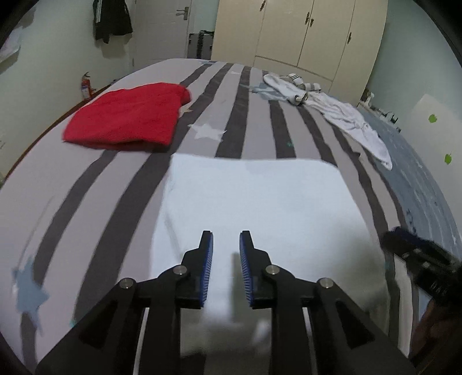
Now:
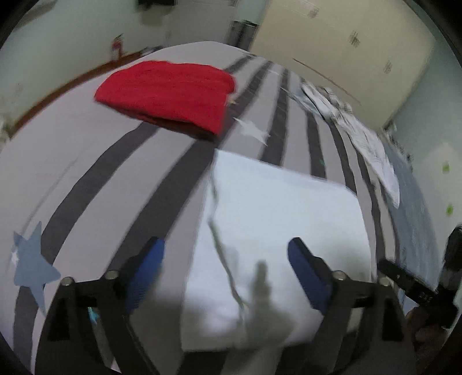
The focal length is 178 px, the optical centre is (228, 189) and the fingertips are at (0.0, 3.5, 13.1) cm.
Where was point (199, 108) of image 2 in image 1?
[151, 124]
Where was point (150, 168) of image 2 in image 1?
[111, 188]
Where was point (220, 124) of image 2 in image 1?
[171, 134]
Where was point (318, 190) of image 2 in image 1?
[288, 170]
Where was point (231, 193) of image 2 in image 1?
[187, 193]
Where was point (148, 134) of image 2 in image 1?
[110, 160]
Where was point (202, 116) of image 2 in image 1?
[153, 131]
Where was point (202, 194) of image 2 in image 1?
[158, 201]
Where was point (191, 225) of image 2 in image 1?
[148, 232]
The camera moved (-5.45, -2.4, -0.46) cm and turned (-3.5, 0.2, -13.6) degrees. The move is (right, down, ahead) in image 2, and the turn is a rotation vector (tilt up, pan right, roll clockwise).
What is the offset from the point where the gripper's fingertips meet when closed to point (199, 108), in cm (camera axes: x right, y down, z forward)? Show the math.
In image 1: (151, 124)
Lens distortion: too large to triangulate
Depth by eye ~ 25.6 cm
Right of the camera ~ -4.5 cm
Down from the camera ~ -12.7 cm
From the fingertips = (right, down, depth) - fingertips = (-4.5, -12.7, 25.6) - (0.0, 3.5, 13.1) = (-4.5, -16.2, 12.5) cm
Between the fingers? no
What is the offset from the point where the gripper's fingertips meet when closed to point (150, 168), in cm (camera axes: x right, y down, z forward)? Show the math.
In image 1: (111, 188)
Lens distortion: too large to triangulate
Depth by eye ~ 20.5 cm
Right of the camera ~ -9.7 cm
Down from the camera ~ -2.7 cm
From the fingertips = (right, down, depth) - fingertips = (-9.7, -2.7, 20.5) - (0.0, 3.5, 13.1) = (-9.7, -6.2, 7.4) cm
Between the fingers? no
